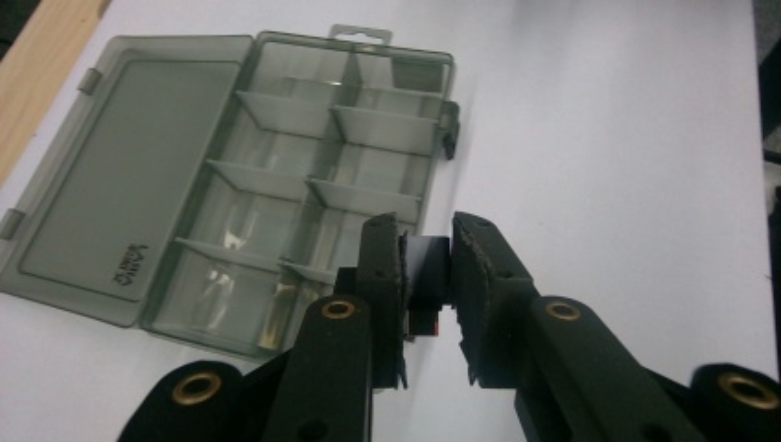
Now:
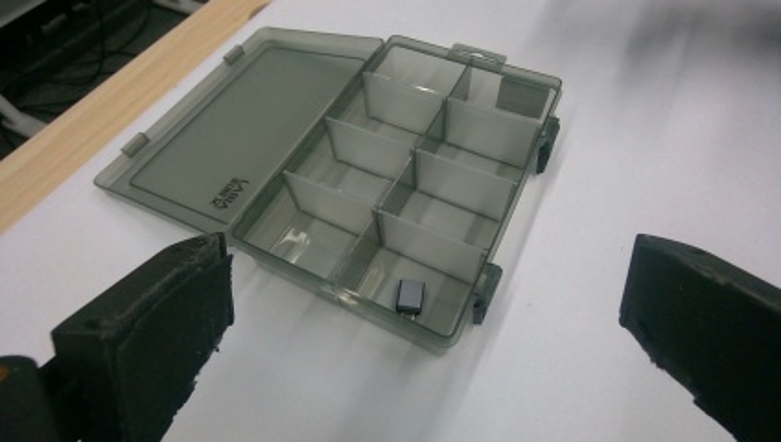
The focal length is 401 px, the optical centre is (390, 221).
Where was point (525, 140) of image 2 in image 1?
[426, 135]
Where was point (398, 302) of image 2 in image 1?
hidden
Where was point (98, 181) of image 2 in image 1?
out of view
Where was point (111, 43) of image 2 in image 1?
out of view
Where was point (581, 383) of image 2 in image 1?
hidden
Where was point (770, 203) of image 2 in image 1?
[675, 140]
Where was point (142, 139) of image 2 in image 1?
[15, 215]
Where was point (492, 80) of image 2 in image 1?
[382, 62]
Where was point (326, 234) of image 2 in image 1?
[247, 278]
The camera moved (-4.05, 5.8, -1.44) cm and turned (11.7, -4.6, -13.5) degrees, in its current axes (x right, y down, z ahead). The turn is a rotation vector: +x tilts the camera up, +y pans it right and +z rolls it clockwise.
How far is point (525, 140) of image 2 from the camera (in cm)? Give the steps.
Same point in image 1: (426, 135)
Lens distortion: small
With the camera's turn undone = (426, 135) rotated by (-11.7, 4.6, 13.5) degrees = (467, 231)
Shift in y = 231 − 140 = 91 px
Pixels from centre = 231 − 221 = 10 px
Depth = (focal length × move down − pixels from centre × move ahead) / shift = (401 × 5.8 − 10 × (-1.44)) / 91 = (2325.8 − (-14.4)) / 91 = 2340.2 / 91 = 25.7 cm
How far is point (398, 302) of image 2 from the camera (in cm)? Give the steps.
Same point in image 1: hidden, so can't triangulate
Estimated depth ≈ 22.6 cm
